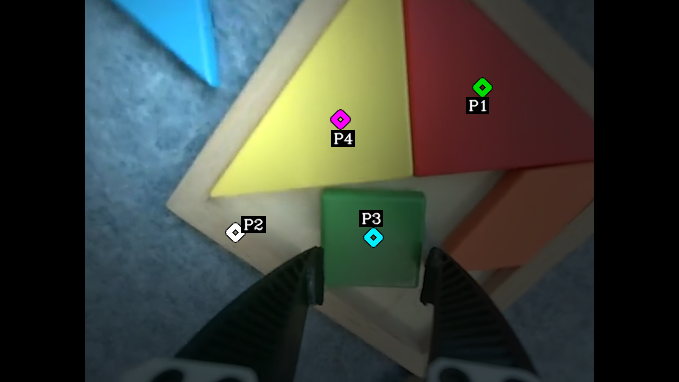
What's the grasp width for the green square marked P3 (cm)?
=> 3.6
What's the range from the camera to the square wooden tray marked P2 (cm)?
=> 12.6
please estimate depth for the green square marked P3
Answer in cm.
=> 12.4
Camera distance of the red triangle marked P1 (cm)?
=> 10.9
